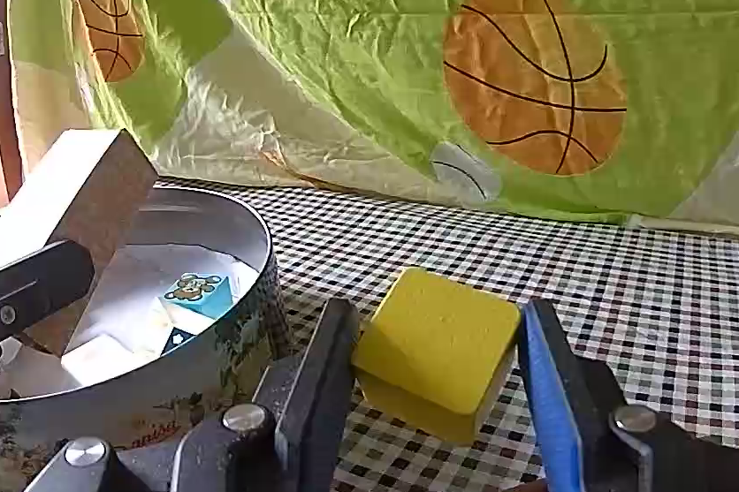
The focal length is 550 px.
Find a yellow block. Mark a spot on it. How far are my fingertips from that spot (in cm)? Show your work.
Where the fingertips would meet: pixel (439, 323), depth ≈ 12.9 cm
Yellow block: pixel (430, 360), depth ≈ 10.4 cm
Forward = object depth − fingertip depth = 10.4 − 12.9 = -2.5 cm
Right of the fingertips ≈ -0.2 cm
Down from the fingertips ≈ 0.1 cm
Distance = √(forward² + right² + down²) = √((-2.5)² + (-0.2)² + 0.1²) = 2.5 cm
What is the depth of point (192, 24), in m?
0.539
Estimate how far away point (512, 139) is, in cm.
45.3
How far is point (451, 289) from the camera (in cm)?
11.6
